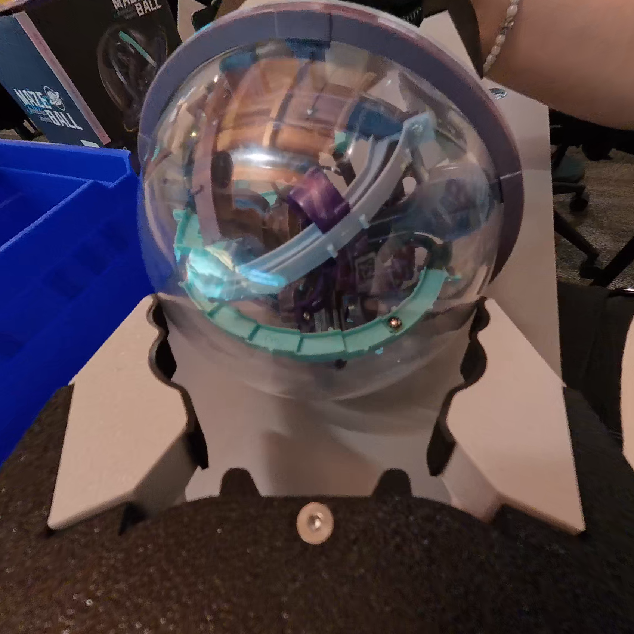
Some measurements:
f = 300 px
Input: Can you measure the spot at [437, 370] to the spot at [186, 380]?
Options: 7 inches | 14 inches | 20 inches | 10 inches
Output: 7 inches
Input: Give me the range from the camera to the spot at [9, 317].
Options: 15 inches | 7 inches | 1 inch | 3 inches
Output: 7 inches
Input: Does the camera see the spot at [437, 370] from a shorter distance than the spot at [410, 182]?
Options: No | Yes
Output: No
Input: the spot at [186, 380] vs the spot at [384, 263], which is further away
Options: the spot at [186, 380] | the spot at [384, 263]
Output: the spot at [186, 380]
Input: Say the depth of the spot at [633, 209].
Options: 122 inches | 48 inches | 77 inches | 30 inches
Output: 48 inches
